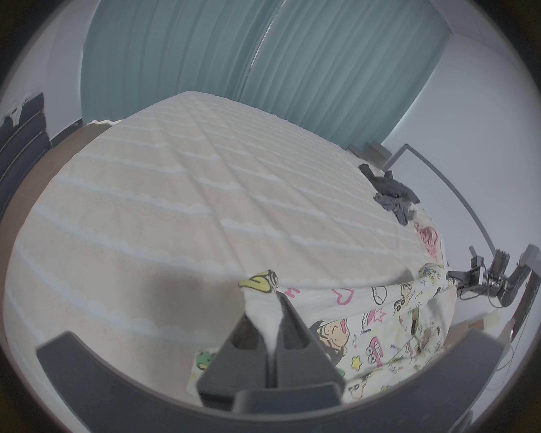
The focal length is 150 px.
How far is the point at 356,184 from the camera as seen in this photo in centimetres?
61.0

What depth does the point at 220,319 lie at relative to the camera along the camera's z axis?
127mm

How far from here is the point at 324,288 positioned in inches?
7.81

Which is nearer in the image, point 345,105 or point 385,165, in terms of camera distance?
point 345,105

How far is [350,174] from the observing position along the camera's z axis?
0.679 m

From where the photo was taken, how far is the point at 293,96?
101.7cm

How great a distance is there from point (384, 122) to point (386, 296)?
1963 millimetres

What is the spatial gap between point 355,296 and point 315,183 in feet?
1.050

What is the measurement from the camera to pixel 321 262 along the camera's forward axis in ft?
0.752

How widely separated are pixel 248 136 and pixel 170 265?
0.458 m

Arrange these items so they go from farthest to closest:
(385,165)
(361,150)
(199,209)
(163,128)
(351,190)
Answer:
(361,150) → (385,165) → (351,190) → (163,128) → (199,209)

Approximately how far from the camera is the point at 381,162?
4.565ft

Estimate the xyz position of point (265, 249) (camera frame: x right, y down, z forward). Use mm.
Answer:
(-7, 47, 204)

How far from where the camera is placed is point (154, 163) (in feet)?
0.718

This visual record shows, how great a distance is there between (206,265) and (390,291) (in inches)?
12.03

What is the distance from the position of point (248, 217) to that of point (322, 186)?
29.2cm

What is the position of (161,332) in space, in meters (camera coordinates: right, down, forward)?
(-0.103, 0.110, 0.095)

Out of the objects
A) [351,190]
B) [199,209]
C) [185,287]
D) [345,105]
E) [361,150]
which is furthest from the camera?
[361,150]

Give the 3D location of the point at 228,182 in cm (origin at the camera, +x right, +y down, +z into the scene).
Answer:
(-7.7, -6.4, 26.1)

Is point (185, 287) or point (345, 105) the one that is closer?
point (185, 287)

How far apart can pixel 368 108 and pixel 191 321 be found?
6.264 feet

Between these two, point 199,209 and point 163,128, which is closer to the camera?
point 199,209

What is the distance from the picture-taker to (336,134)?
1.338 meters
